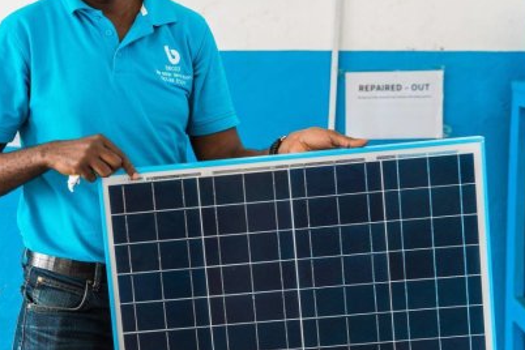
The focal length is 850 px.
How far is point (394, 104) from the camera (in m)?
2.76
